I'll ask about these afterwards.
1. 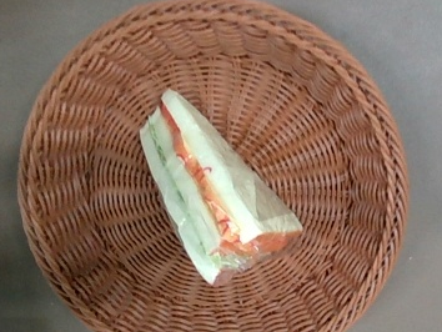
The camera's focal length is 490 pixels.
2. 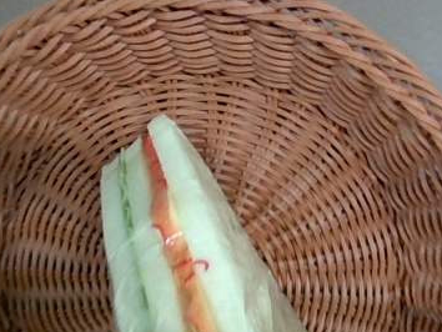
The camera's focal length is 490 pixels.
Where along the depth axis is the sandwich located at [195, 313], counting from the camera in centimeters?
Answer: It's roughly 16.7 cm from the lens.
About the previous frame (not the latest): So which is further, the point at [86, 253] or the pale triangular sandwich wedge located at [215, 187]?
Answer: the point at [86, 253]
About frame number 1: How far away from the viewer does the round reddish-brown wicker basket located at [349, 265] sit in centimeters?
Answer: Looks like 38.1 cm.
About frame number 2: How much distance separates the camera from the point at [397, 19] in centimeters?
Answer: It's 25.7 cm away.
